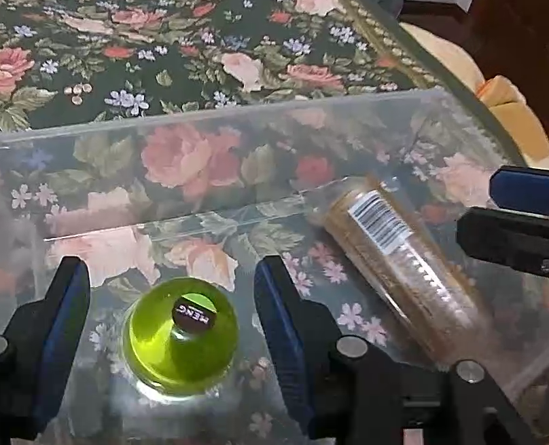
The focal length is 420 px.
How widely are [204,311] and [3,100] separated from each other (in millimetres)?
200

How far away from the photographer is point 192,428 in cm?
16.3

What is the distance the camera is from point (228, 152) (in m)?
0.190

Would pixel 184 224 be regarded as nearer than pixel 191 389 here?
No

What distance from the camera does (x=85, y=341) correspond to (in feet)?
0.558

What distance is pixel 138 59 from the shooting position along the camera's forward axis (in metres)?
0.278

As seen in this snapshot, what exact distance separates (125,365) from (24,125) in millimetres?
160

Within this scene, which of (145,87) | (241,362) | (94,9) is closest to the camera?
(241,362)

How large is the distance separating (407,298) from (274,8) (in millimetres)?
350

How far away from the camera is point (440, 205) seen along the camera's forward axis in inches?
10.02

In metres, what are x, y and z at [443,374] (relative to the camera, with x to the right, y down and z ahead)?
(0.038, 0.034, 0.082)

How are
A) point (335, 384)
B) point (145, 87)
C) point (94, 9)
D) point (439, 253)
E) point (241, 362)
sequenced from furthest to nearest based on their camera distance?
point (94, 9)
point (145, 87)
point (439, 253)
point (241, 362)
point (335, 384)

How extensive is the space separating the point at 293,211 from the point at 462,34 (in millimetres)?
2076

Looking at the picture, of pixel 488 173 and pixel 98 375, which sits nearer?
pixel 98 375

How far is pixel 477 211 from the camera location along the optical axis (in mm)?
136

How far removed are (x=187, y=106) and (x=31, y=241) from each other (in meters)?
0.140

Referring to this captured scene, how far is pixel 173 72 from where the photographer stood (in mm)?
285

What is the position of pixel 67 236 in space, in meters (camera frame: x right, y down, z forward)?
(-0.105, 0.009, 0.195)

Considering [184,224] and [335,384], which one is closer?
[335,384]

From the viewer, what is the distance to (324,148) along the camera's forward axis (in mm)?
220

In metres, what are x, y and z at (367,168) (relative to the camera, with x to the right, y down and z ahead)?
(0.059, -0.032, 0.257)

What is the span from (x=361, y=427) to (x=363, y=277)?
16.6cm

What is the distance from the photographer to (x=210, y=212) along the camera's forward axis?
0.228 meters
